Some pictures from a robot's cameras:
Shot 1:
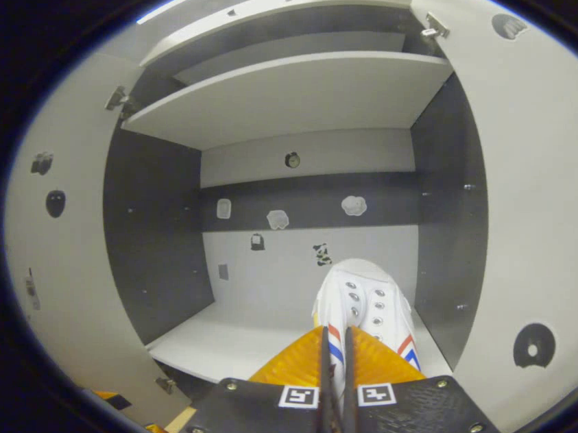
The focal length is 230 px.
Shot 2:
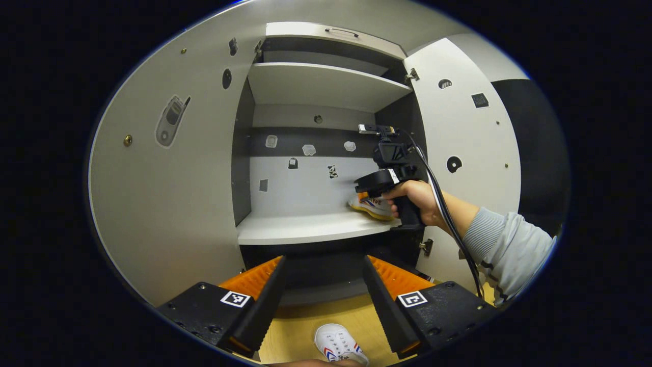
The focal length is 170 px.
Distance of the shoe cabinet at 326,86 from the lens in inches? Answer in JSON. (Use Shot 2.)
{"estimate_in": 16.8}
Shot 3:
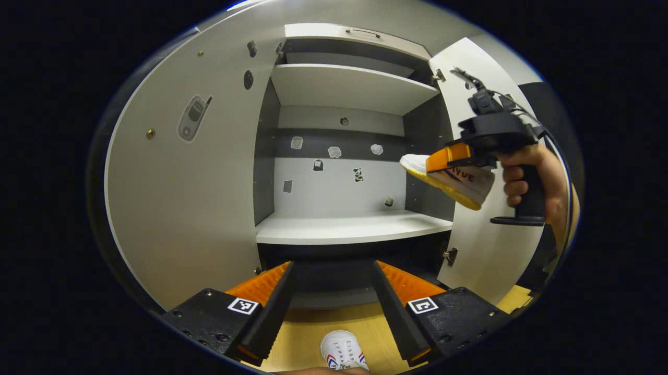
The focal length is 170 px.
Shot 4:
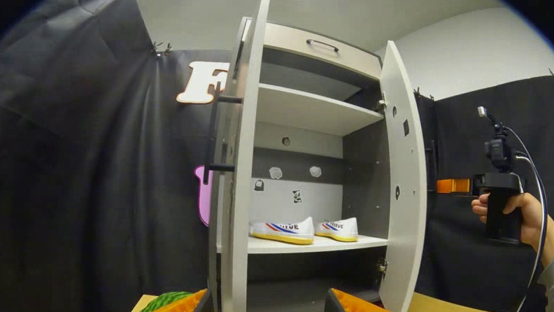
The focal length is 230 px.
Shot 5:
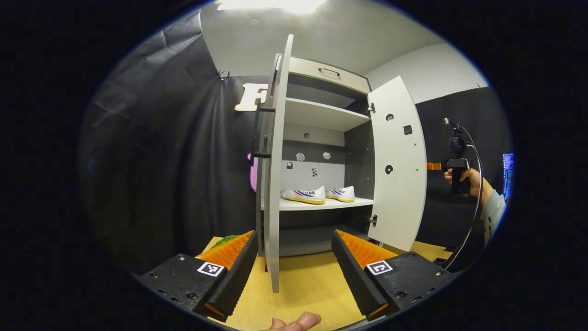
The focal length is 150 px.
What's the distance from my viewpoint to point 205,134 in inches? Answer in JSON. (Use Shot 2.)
{"estimate_in": 5.8}
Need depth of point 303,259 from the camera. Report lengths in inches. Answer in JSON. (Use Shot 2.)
{"estimate_in": 20.1}
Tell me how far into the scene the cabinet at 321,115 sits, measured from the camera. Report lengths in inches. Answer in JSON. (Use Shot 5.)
{"estimate_in": 26.3}
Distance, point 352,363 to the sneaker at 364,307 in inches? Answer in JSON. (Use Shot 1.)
{"estimate_in": 2.9}
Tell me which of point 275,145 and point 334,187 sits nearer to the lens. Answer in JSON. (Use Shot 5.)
{"estimate": "point 275,145"}
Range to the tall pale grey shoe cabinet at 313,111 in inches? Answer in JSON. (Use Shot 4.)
{"estimate_in": 28.5}
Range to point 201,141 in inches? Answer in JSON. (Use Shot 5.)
{"estimate_in": 32.7}
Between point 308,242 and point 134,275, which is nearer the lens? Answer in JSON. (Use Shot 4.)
{"estimate": "point 308,242"}
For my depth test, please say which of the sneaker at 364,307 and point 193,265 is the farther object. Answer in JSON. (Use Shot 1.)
{"estimate": "point 193,265"}
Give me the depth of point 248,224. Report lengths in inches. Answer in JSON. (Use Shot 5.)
{"estimate_in": 35.0}
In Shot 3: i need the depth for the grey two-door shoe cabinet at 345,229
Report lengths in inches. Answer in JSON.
{"estimate_in": 14.0}
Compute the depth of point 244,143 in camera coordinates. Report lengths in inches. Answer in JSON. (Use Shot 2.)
{"estimate_in": 16.1}
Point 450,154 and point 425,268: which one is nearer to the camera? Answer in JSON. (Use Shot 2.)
{"estimate": "point 450,154"}
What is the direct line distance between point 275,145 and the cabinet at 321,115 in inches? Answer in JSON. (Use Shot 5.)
{"estimate_in": 21.5}
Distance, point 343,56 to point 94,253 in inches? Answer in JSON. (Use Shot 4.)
{"estimate_in": 48.8}
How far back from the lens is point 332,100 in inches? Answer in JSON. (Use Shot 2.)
{"estimate_in": 20.6}
